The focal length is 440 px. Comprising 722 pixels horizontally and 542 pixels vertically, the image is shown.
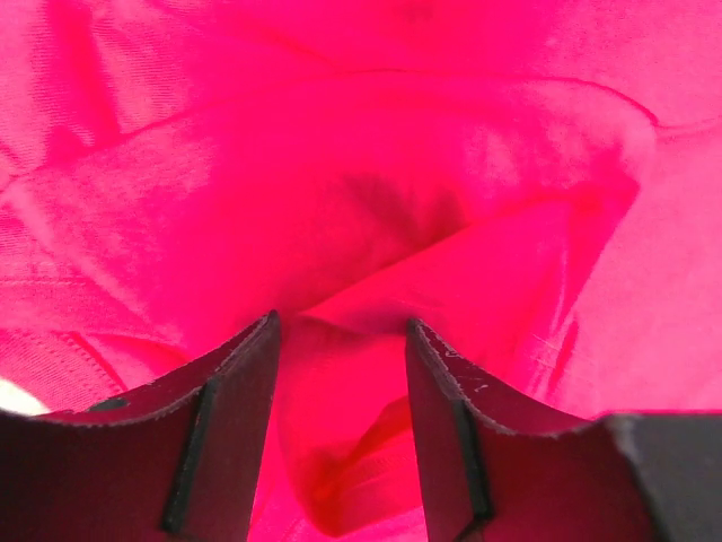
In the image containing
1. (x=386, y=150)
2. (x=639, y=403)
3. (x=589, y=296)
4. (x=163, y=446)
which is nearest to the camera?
(x=163, y=446)

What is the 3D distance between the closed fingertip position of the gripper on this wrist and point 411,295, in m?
0.027

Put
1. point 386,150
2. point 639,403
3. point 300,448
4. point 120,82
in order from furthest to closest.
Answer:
1. point 639,403
2. point 300,448
3. point 386,150
4. point 120,82

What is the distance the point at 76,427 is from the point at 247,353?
64 mm

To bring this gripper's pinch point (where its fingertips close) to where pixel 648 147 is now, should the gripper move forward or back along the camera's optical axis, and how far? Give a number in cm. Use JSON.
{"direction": "forward", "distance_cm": 2.2}

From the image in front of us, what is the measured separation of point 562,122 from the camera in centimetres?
15.1

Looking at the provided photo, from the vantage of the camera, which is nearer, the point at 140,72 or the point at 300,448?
the point at 140,72

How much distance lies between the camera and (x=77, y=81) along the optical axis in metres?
0.115

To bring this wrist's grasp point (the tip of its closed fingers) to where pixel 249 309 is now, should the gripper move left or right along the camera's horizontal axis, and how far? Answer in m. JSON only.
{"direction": "left", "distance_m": 0.032}

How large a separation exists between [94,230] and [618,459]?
134 millimetres

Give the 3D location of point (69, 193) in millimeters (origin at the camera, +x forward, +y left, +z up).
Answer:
(120, 80, 22)

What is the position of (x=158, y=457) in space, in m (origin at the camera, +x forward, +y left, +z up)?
(0.062, 0.029, -0.026)

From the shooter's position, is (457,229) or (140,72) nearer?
(140,72)

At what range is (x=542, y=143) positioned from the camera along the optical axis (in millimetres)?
153

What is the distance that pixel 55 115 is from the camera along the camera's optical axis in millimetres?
115

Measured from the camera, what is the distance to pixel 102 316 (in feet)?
0.445

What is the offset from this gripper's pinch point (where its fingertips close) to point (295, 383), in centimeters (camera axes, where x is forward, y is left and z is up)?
(1.5, 1.8, -2.3)

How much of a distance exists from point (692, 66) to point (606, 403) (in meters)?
0.155

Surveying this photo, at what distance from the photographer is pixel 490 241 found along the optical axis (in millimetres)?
155

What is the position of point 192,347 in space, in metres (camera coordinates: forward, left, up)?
(0.150, 0.057, -0.025)

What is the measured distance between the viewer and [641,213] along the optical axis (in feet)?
0.601

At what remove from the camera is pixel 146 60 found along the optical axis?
119 mm

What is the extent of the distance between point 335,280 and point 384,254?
19 mm

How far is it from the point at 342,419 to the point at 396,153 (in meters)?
0.104

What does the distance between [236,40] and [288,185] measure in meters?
0.043

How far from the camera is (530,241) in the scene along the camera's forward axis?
0.159 meters
